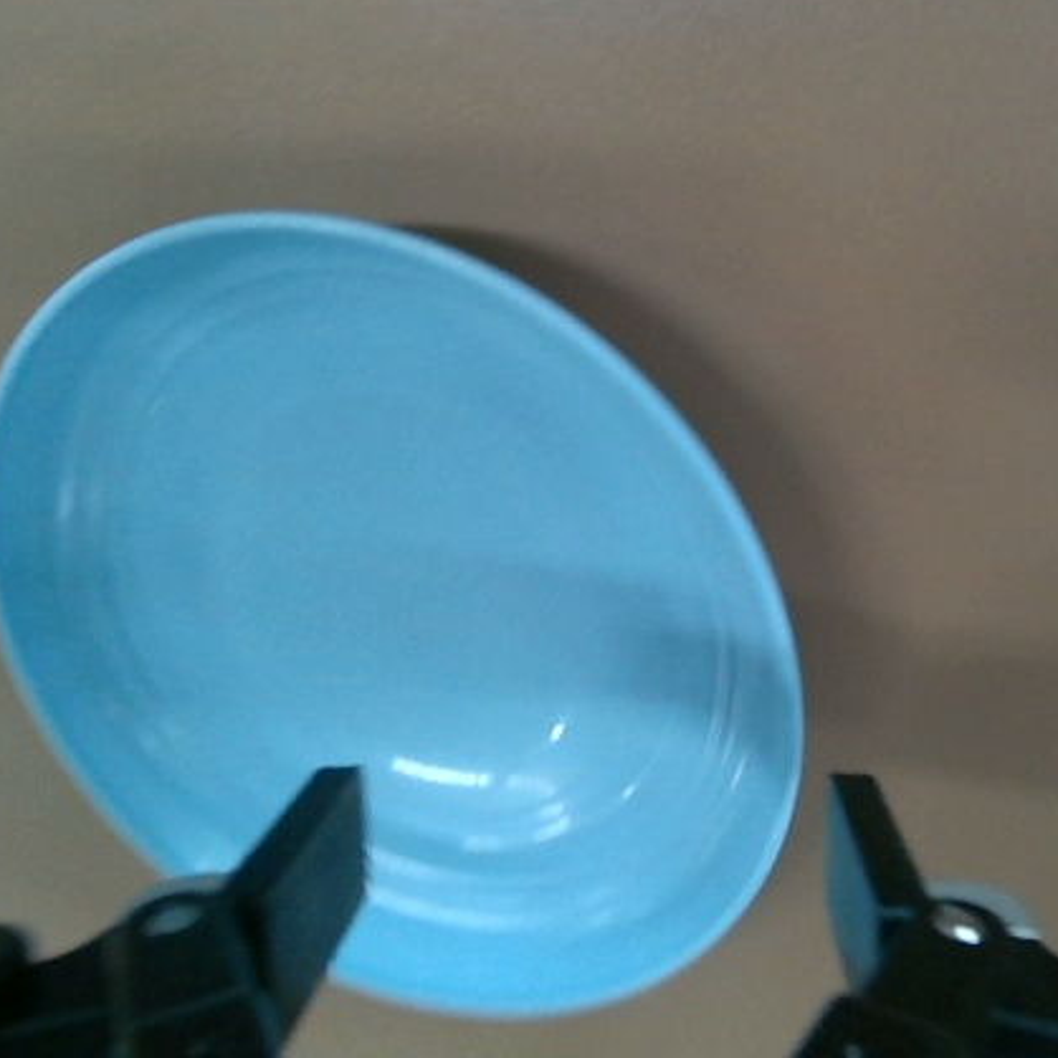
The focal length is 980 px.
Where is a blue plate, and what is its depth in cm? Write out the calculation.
Position in the image: (358, 578)
Endpoints: (3, 366), (781, 849)
Span in pixels = √((781 − 3)² + (849 − 366)²) = 916 px
Actual span ≈ 19.6 cm
Depth = focal length × actual span / span in pixels = 980 × 19.6 / 916 = 21.0 cm
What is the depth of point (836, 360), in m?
0.18
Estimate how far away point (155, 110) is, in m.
0.20
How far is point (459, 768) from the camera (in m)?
0.24
